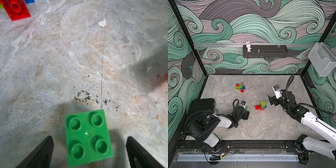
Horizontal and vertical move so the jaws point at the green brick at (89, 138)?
Needs 1 millimetre left and 25 millimetres up to point at the green brick at (89, 138).
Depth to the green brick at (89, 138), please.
About 69 millimetres from the camera.
